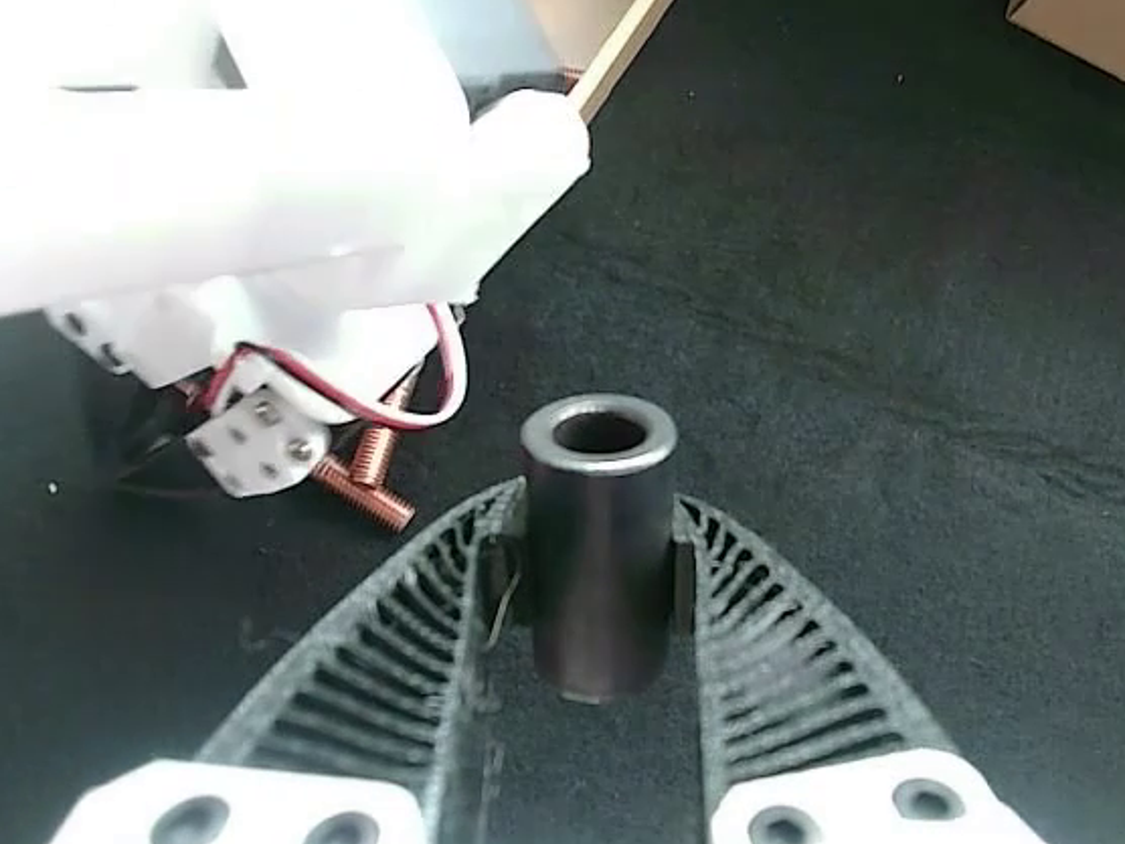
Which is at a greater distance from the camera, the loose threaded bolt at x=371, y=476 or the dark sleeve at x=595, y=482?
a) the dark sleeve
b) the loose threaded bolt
b) the loose threaded bolt
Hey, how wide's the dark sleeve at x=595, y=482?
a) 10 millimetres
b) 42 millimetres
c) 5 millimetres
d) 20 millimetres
d) 20 millimetres
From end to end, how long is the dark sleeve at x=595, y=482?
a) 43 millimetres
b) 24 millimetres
a) 43 millimetres
